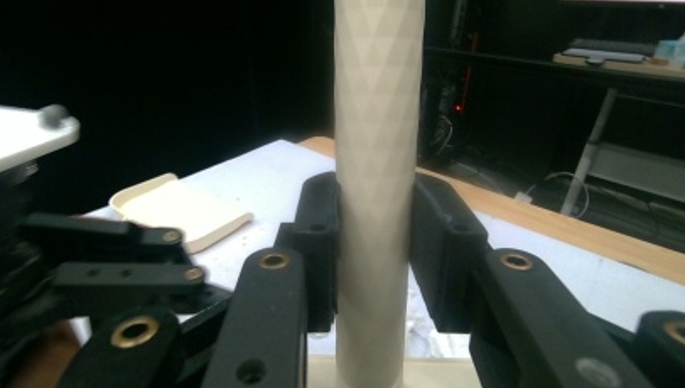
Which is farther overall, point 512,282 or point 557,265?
point 557,265

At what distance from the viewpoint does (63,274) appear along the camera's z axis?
4.86 inches

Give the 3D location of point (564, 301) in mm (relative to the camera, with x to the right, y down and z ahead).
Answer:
(37, 18, 61)

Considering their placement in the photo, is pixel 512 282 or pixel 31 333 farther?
pixel 31 333

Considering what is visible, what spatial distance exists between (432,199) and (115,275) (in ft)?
0.37

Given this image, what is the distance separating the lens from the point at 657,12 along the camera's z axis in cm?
131.2

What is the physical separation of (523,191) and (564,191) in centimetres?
19.0

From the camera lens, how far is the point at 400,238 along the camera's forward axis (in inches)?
3.80

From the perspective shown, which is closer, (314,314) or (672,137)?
(314,314)

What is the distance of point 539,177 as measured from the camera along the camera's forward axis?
1682mm

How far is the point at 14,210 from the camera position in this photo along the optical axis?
131mm

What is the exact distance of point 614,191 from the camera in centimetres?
147.2

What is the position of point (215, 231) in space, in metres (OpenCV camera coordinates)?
(-0.140, 0.042, 0.403)

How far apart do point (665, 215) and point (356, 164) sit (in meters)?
1.86

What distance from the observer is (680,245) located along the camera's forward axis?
1434 millimetres

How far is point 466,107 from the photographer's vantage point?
1933mm

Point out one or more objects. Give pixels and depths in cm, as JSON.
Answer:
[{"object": "handle", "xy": [378, 161], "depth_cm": 8.9}]

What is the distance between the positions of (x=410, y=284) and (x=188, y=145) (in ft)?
2.52
